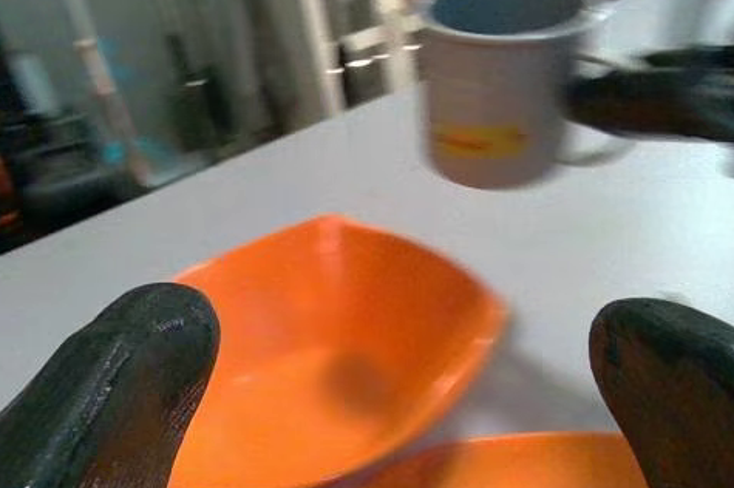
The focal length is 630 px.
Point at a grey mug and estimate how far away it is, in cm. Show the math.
Location: (499, 77)
Opposite edges: (419, 74), (565, 88)
Size in pixels = sqrt((565 - 419)**2 + (88 - 74)**2) = 147 px
True size ~ 6.6 cm
Depth = focal length * true size / size in pixels = 630 * 6.6 / 147 = 28.3 cm
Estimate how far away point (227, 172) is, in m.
0.69
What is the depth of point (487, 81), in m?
0.27
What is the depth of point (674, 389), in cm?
8.0
